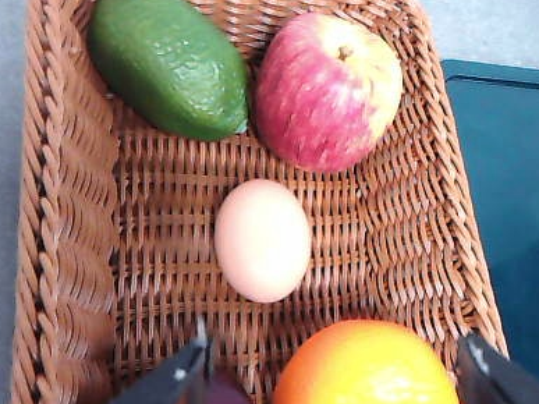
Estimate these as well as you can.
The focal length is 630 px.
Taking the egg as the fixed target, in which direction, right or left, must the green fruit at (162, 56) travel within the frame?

right

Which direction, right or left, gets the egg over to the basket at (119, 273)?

left

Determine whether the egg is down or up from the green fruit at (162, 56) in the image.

down

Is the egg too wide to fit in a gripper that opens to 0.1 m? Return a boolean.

false

